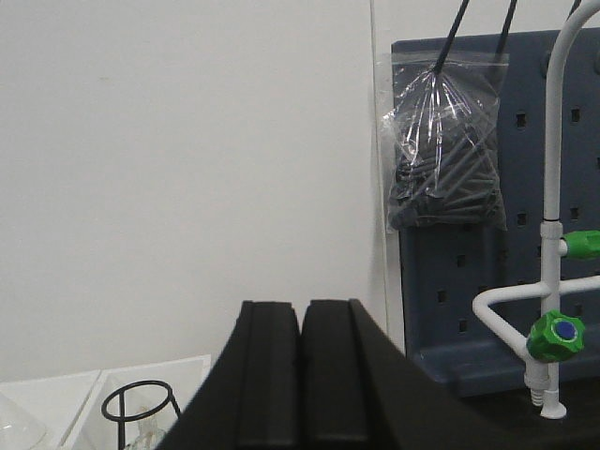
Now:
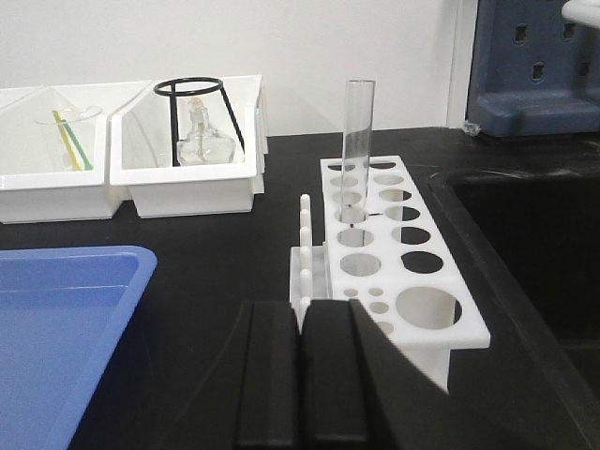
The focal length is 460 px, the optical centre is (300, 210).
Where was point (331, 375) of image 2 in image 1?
on the gripper
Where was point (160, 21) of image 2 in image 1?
[113, 305]
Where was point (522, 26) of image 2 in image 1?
[442, 291]
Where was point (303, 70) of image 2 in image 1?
hidden
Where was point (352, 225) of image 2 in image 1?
out of view
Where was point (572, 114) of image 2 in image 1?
[500, 375]
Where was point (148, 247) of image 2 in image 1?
out of view
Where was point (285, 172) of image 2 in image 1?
out of view
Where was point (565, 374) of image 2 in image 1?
out of view
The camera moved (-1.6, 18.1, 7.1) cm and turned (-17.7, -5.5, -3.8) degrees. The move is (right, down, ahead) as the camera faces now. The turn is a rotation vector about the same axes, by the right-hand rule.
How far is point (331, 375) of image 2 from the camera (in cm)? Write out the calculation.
Same point in image 1: it moves with the camera, so can't triangulate
Depth: about 8.6 cm
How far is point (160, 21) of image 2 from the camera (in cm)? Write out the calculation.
Same point in image 1: (113, 305)
Lens distortion: small
Corrected for the turn = (113, 305) rotated by (17.7, 5.5, 3.8) degrees = (164, 150)
Parallax in y = 150 - 21 = 129 px
Pixels from centre = 150 - 210 = -60 px
Depth = (focal length * move down - pixels from centre * move ahead) / parallax = (460 * 18.1 - (-60) * 7.1) / 129 = (8326 - (-426)) / 129 = 8752 / 129 = 67.8 cm
